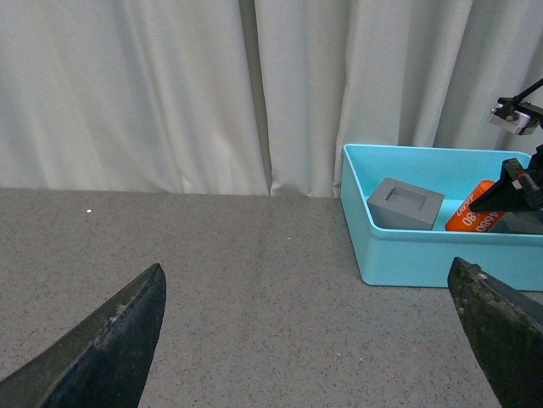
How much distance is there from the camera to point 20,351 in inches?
14.29

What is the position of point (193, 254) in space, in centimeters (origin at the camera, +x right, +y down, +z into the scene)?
(-11.4, 6.6, 49.9)

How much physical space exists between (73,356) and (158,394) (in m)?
0.316

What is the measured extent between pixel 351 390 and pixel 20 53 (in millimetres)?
639

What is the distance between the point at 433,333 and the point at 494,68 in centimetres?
41.7

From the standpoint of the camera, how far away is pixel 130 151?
1.918 feet

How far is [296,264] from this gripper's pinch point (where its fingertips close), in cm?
38.9

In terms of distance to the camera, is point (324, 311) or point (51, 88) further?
point (51, 88)

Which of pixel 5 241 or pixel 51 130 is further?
pixel 51 130

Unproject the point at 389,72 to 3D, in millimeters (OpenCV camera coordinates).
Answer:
(177, -206, 508)

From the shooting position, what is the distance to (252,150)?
585mm

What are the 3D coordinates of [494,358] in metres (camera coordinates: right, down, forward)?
(0.055, 0.036, 0.082)

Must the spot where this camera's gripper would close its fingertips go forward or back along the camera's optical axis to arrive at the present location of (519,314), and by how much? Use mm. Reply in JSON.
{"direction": "back", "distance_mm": 28}

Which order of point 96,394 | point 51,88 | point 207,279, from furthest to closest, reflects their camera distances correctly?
point 51,88, point 207,279, point 96,394

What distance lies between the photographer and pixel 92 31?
0.483 m

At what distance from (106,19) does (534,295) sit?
2.306ft

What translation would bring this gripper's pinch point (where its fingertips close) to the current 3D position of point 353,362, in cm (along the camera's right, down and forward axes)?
(7.8, 14.6, 26.1)

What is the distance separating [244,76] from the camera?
1.686 ft

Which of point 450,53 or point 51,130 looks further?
point 51,130

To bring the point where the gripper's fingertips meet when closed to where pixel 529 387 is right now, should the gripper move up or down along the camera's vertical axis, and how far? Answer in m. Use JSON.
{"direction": "down", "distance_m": 0.020}

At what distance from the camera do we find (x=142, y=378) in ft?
0.278

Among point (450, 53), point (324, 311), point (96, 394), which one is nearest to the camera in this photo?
point (96, 394)

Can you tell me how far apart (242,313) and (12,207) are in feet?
1.524

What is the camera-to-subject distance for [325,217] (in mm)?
586

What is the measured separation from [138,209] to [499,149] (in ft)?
2.206

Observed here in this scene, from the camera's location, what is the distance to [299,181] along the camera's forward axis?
2.014 feet

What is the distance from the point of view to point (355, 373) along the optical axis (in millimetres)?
352
